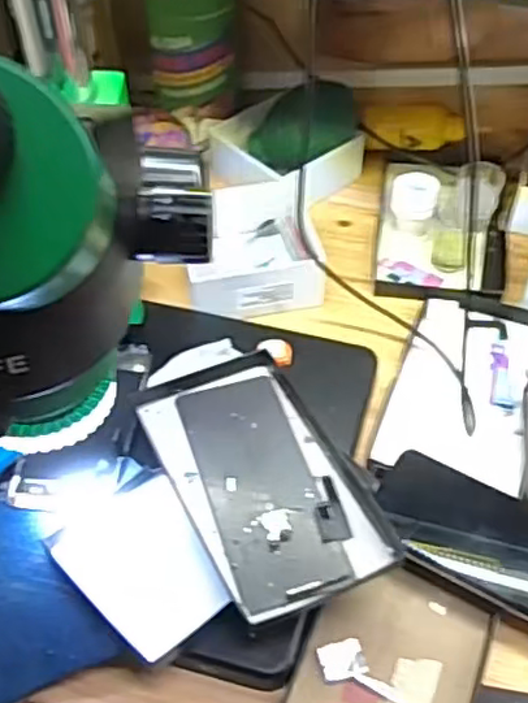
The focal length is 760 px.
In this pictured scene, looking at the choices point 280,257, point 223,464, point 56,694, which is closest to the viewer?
point 56,694

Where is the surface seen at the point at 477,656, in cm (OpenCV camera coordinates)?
(12.3, 17.4, 41.3)

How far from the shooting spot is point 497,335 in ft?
1.94

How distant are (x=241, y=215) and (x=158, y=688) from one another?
0.40m

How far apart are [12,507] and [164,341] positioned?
6.70 inches

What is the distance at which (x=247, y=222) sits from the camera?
0.67 m

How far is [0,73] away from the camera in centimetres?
22.0

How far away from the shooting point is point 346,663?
40.8 centimetres

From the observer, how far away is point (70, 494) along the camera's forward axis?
18.23 inches

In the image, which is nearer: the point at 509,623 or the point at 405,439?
the point at 509,623

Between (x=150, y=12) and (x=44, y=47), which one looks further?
(x=150, y=12)

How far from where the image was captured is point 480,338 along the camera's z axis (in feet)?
1.94

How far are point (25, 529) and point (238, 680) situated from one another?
15.8 cm

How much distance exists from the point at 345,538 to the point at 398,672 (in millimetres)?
82

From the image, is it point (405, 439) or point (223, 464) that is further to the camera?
point (405, 439)

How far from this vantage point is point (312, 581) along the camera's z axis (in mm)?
406

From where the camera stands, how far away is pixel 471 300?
24.08 inches

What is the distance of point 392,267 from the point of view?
642mm

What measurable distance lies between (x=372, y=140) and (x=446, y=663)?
0.47m

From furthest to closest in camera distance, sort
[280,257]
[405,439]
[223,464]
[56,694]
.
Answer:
[280,257] → [405,439] → [223,464] → [56,694]

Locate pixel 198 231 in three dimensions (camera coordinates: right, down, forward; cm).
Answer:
(-2.7, -4.8, 33.4)

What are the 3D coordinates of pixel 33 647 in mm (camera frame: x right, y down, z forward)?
(-130, 166, 407)

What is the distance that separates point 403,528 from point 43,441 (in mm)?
222
